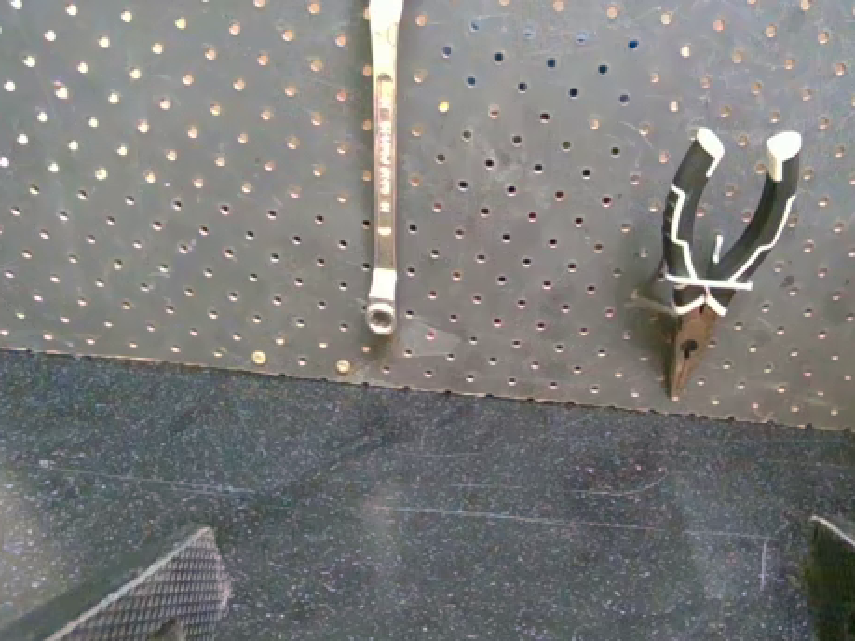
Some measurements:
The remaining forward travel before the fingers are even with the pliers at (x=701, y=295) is 22.7 cm.
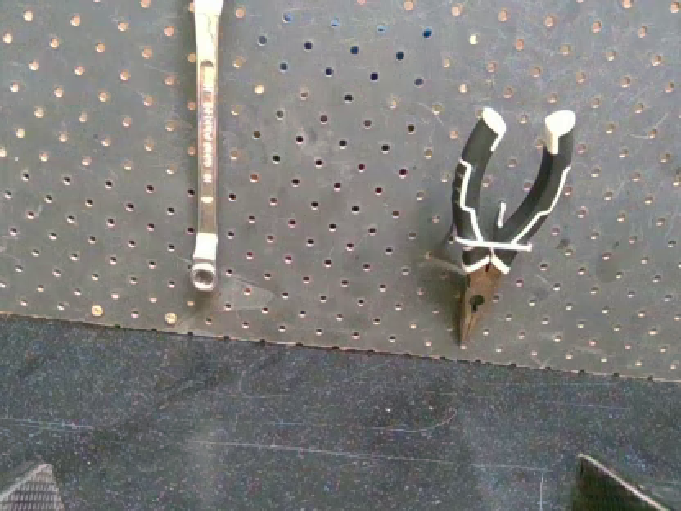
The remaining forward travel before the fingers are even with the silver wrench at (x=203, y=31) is 23.4 cm.
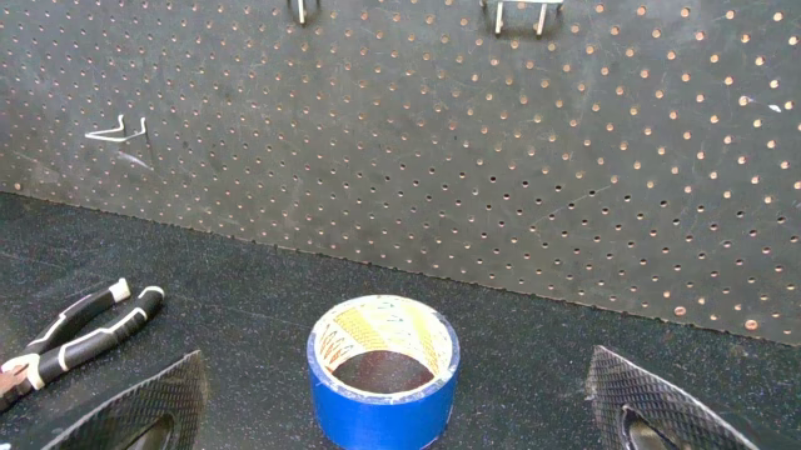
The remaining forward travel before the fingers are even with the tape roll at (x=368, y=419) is 7.4 cm.
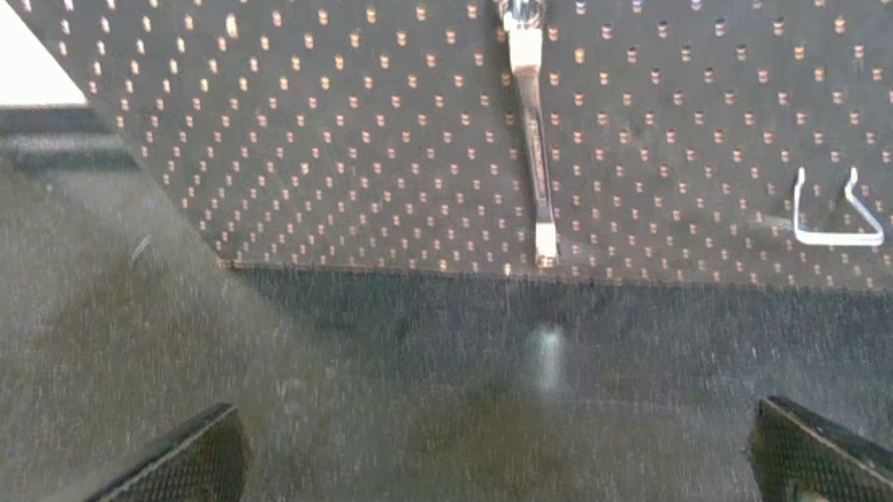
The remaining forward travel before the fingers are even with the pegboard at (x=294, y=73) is 22.8 cm.
